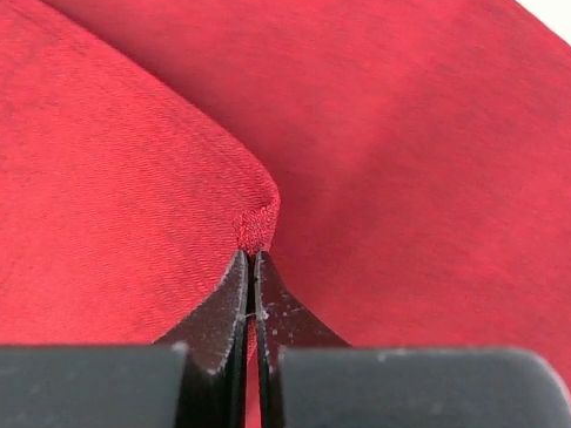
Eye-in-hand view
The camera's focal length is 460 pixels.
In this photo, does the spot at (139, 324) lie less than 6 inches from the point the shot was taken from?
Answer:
Nope
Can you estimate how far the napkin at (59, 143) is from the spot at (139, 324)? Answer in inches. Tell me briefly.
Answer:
Just about 3.6 inches.
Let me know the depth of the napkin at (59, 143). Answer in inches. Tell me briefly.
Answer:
7.9 inches, roughly.
